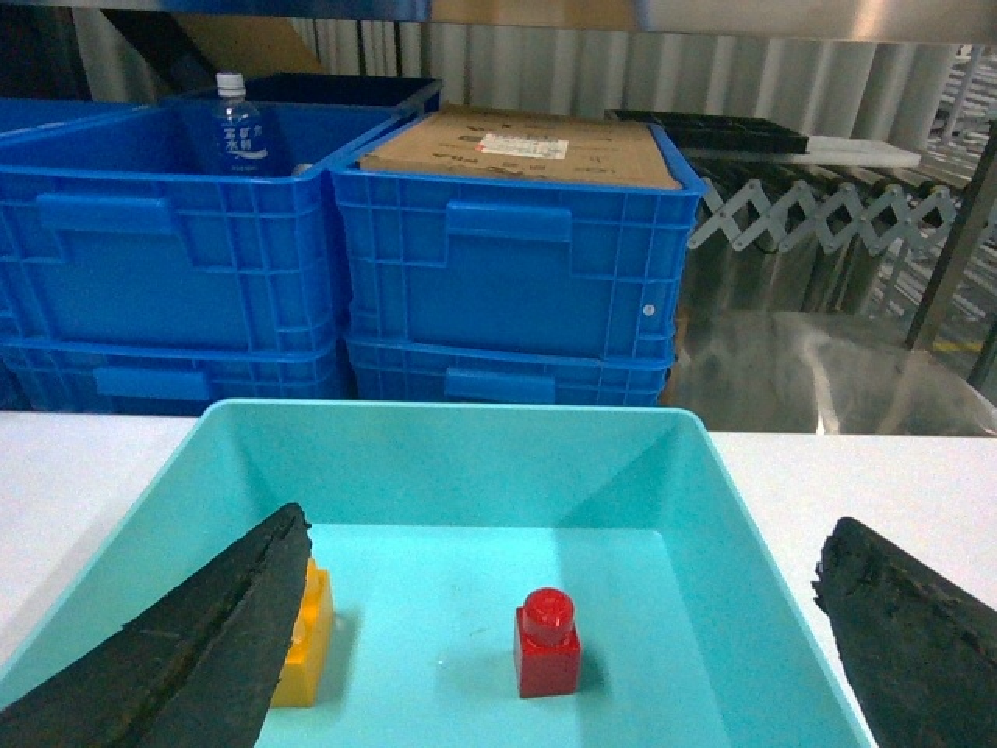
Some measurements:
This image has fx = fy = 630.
In this image, is the red block seen at (x=547, y=642) narrower than 66 millimetres? Yes or no?
yes
For the log: distance between the blue box seen at (x=452, y=452) and the red block seen at (x=547, y=642)? A rough figure will do. Write numbers in words.
one hundred forty-four millimetres
Which is farther out, the blue box seen at (x=452, y=452) or the red block seen at (x=547, y=642)?
the blue box
